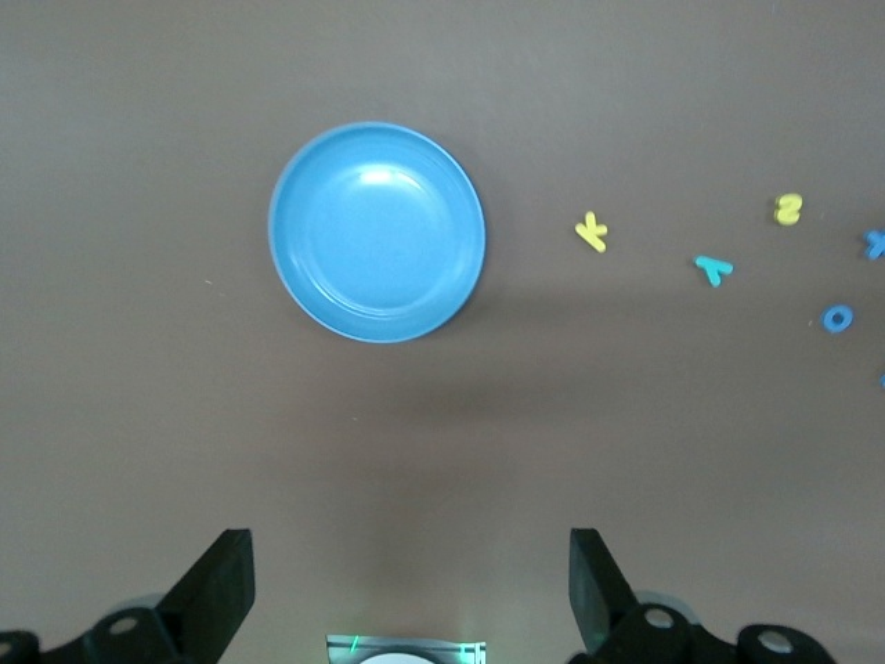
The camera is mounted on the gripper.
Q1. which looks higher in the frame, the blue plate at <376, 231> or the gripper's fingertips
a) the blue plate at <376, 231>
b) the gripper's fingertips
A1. a

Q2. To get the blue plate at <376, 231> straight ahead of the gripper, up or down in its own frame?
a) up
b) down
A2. a

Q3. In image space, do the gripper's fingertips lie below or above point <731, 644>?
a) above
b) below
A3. a

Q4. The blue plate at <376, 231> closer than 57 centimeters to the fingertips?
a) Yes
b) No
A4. a

